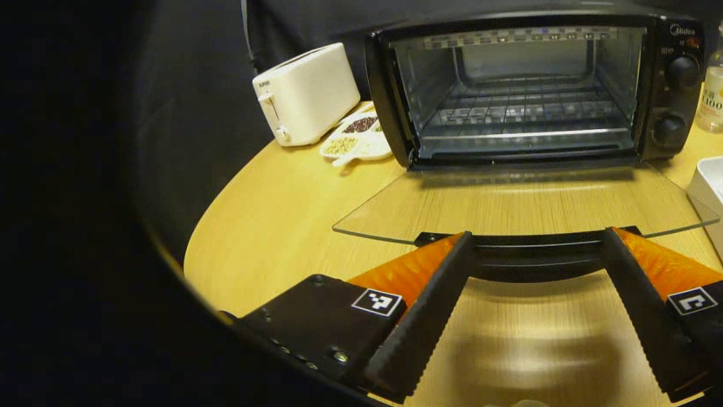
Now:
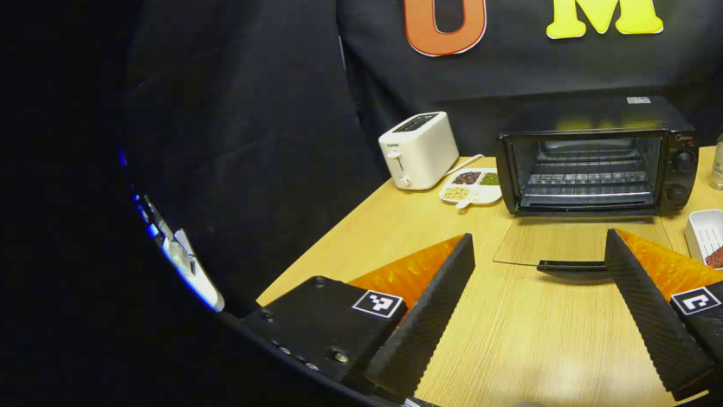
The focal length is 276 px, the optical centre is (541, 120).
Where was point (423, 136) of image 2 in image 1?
[302, 69]
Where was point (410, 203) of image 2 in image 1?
[289, 164]
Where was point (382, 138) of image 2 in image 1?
[256, 79]
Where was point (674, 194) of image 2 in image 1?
[668, 130]
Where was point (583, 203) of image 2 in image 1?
[518, 149]
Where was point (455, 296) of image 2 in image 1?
on the gripper
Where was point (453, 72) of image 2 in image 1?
out of view
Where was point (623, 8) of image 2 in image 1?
out of view
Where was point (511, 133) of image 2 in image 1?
[391, 28]
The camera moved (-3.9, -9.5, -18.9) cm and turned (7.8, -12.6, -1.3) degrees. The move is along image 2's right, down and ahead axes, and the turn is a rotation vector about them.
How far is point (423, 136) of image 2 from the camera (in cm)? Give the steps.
Same point in image 1: (302, 69)
Lens distortion: too large to triangulate
Depth: about 62.2 cm
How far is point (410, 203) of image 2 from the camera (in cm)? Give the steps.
Same point in image 1: (289, 164)
Lens distortion: too large to triangulate
Depth: about 57.2 cm
